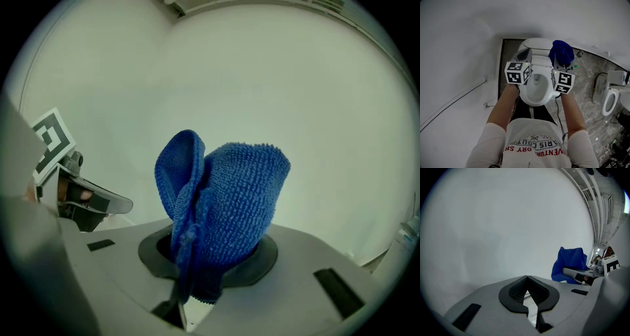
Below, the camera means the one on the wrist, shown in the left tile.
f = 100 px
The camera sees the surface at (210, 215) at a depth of 5.5 cm.
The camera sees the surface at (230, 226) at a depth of 4.7 cm.
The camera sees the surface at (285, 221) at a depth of 32.0 cm.
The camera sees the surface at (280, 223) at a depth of 32.7 cm.
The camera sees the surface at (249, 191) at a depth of 4.7 cm.
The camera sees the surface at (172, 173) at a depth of 9.1 cm.
